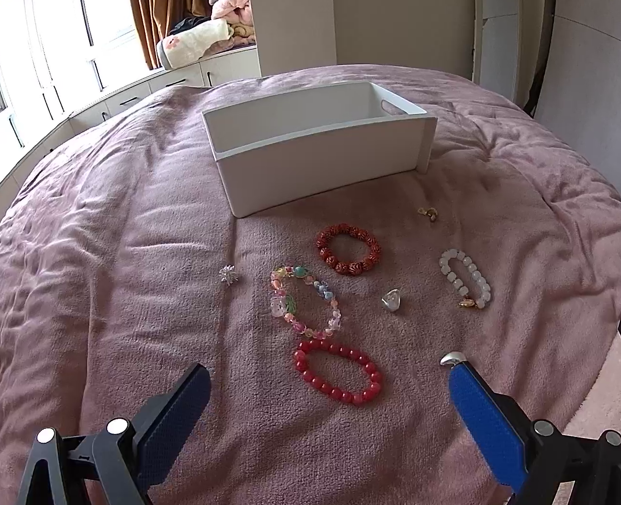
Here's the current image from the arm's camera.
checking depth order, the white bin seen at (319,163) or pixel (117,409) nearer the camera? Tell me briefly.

Looks like pixel (117,409).

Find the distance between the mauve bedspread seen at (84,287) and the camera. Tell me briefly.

Around 29.4cm.

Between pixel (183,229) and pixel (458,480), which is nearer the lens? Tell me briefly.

Pixel (458,480) is closer.

